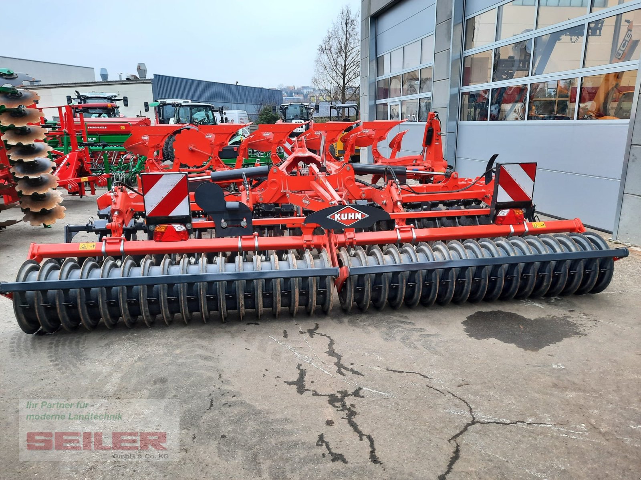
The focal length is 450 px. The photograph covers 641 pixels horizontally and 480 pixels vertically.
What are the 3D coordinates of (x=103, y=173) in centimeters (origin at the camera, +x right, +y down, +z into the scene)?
(-591, -182, 1226)

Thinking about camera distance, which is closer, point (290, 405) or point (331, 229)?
point (290, 405)

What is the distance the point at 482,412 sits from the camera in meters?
2.73

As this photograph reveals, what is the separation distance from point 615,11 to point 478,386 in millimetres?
6726

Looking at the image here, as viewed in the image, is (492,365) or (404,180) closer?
(492,365)

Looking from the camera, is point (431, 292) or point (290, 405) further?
point (431, 292)

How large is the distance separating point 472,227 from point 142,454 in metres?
3.48

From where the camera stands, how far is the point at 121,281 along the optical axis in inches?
143

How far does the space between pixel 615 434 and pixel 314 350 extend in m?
1.98

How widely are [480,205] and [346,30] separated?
25.2m

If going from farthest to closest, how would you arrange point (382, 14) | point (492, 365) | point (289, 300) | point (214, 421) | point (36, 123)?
point (382, 14), point (36, 123), point (289, 300), point (492, 365), point (214, 421)

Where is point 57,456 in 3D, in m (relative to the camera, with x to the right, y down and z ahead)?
(-1.44, 1.19, 2.47)

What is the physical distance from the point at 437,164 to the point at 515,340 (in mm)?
4921

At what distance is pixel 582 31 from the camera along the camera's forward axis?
746 centimetres

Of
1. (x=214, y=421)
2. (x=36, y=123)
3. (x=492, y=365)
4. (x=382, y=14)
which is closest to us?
(x=214, y=421)

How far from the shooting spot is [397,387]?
3.00 m

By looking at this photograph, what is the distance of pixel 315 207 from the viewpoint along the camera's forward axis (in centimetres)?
515

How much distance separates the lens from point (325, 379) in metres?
3.12

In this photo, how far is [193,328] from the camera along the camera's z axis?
12.8 ft

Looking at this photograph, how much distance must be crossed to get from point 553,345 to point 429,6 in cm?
1162

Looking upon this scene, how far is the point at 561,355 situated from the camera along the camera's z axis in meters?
3.39

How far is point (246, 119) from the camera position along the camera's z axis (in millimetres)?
32281

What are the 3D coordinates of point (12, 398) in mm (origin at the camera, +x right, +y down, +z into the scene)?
(-2035, 1046, 2973)
